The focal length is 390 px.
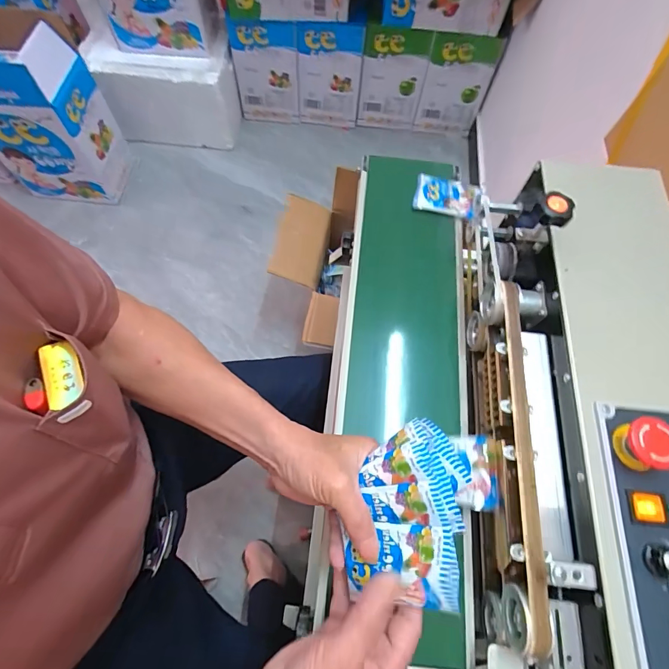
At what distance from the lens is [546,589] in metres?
0.31

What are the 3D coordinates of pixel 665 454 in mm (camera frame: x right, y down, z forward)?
(258, 93, 307)

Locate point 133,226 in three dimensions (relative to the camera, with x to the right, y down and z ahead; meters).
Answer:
(-0.643, -0.347, 1.261)

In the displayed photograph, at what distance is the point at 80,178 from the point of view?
3.966 ft

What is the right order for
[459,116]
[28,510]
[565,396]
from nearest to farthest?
[28,510], [565,396], [459,116]

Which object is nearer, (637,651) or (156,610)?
(637,651)

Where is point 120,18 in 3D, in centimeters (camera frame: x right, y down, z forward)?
(-62.9, -92.7, 115.6)

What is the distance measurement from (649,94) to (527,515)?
64.2cm

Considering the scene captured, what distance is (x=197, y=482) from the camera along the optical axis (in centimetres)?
60.2

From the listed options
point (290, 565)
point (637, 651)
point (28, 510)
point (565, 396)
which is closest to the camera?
point (28, 510)

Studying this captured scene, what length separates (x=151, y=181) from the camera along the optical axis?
1352mm

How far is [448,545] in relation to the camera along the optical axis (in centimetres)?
30.4

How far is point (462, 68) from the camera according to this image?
1277 millimetres

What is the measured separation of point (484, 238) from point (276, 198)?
0.95m

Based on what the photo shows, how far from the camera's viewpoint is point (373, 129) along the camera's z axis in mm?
1499

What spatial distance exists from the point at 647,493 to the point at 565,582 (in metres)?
0.10

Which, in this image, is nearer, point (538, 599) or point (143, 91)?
point (538, 599)

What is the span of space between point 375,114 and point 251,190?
544 millimetres

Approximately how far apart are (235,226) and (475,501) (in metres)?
1.17

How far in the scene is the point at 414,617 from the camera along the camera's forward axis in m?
0.31

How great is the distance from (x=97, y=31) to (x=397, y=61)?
0.94 m

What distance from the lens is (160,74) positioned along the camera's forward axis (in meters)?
1.25
